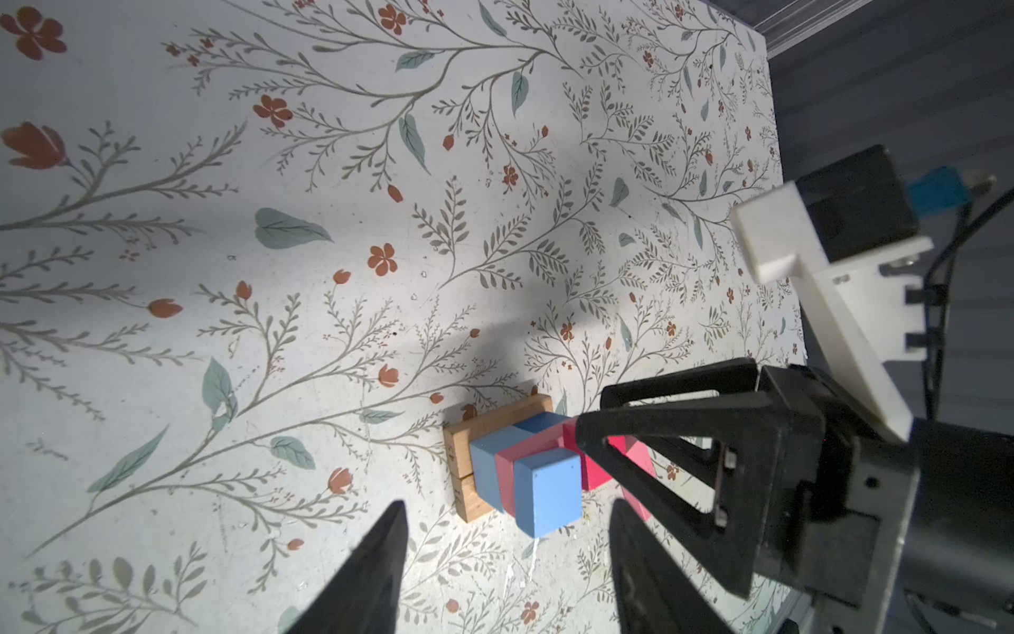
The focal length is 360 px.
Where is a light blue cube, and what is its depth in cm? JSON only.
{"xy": [547, 474], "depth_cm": 16.2}
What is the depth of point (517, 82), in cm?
25.8
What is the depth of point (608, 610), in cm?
28.5
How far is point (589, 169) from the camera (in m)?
0.296
